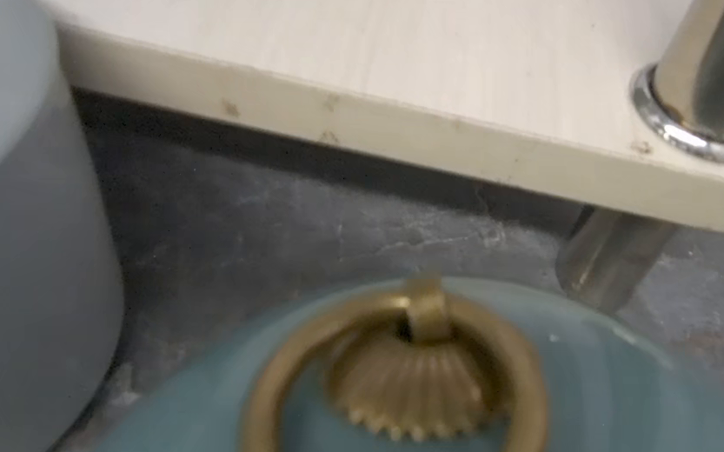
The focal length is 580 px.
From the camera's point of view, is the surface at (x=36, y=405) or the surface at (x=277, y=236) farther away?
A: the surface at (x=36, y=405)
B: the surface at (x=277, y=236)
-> B
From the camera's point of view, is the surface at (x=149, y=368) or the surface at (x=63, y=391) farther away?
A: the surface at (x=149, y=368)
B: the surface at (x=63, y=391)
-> A
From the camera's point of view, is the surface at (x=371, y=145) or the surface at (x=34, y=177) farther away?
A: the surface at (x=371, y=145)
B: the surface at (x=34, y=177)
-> A
